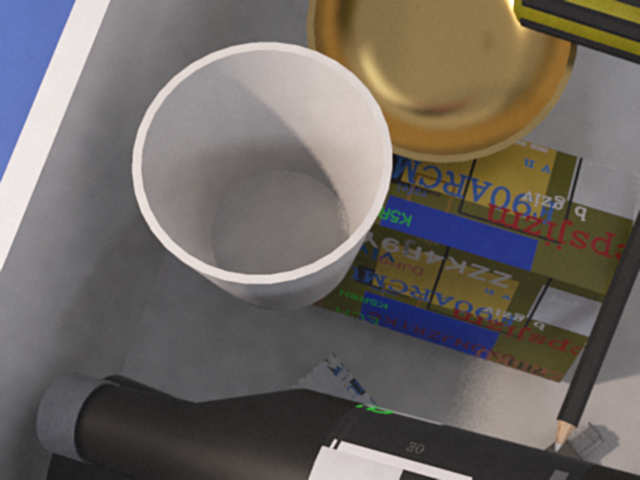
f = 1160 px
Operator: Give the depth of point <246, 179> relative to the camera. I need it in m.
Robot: 0.489 metres
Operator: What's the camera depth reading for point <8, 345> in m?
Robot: 0.403 metres
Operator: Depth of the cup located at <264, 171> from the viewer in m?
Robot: 0.489 metres
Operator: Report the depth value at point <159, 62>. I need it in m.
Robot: 0.479 metres
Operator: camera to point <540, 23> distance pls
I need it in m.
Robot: 0.479 metres
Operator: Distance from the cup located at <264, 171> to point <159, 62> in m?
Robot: 0.062 metres
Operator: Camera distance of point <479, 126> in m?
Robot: 0.506 metres
